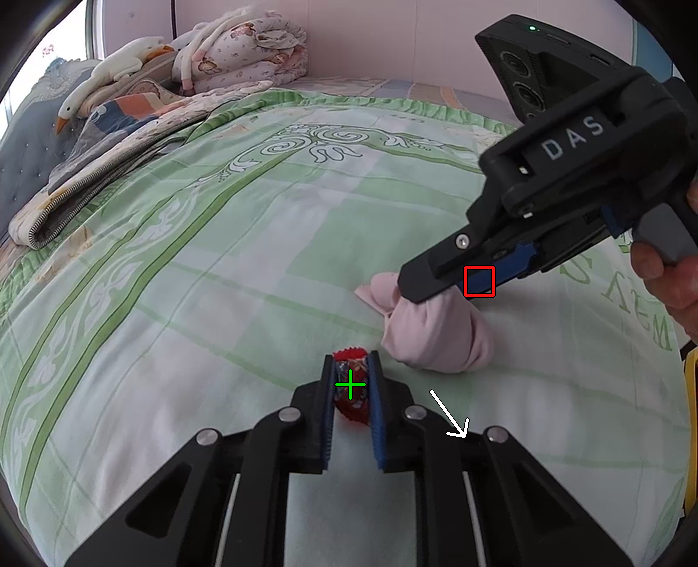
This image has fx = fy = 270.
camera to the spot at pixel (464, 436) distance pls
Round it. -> 7cm
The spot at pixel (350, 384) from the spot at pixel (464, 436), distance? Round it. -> 5cm
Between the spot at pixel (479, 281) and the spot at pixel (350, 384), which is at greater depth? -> The spot at pixel (479, 281)
